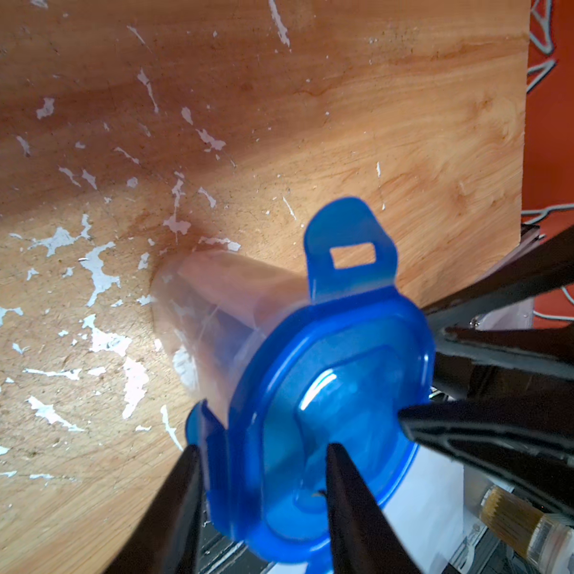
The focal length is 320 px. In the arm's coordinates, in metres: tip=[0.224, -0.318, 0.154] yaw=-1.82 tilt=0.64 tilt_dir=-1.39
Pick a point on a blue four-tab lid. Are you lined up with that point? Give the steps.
Blue four-tab lid: pixel (328, 396)
Where the gripper would land if it went straight down: (265, 459)
Gap right in the picture ≈ 0.022 m
Gap up in the picture ≈ 0.013 m
Picture right, in the arm's axes = (cos(yaw), sin(yaw)) = (cos(-1.82), sin(-1.82)) = (-0.247, -0.969)
Picture up, in the arm's axes = (-sin(yaw), cos(yaw)) = (0.969, -0.247)
Move = gap right × picture right + gap up × picture up = 0.022 × (-0.247, -0.969) + 0.013 × (0.969, -0.247) = (0.007, -0.025) m
New position = tip + move = (0.224, -0.318) + (0.007, -0.025) = (0.231, -0.343) m
Length of the move = √(0.007² + (-0.025)²) = 0.026 m
Lined up (within 0.02 m)? 0.026 ≥ 0.02, so no
